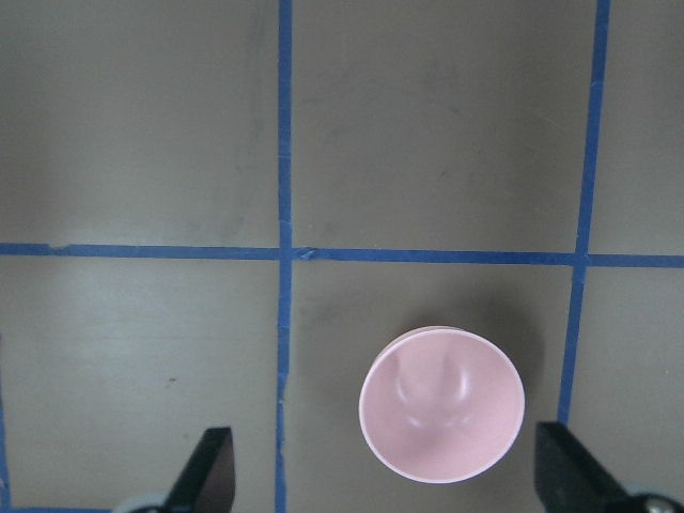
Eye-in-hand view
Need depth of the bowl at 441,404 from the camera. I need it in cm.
about 40 cm
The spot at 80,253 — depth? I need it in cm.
about 39 cm
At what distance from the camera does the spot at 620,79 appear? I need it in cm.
about 37 cm
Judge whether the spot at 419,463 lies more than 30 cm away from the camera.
yes
